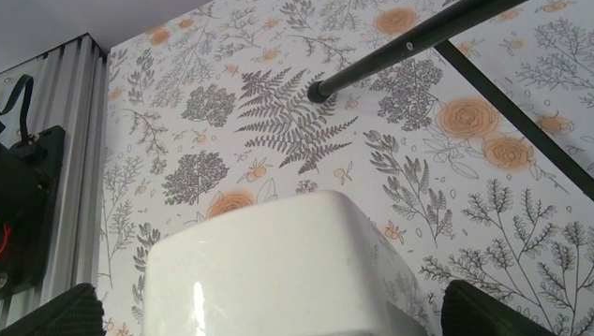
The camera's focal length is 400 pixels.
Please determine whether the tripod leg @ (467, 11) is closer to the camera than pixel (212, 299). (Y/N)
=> N
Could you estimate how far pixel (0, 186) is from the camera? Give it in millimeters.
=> Roughly 332mm from the viewpoint.
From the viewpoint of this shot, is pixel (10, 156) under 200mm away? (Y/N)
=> N
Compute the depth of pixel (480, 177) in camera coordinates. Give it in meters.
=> Its depth is about 0.282m.
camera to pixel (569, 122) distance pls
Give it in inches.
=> Around 11.4in.
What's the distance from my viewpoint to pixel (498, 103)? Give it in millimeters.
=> Pixel (498, 103) sits about 214mm away.
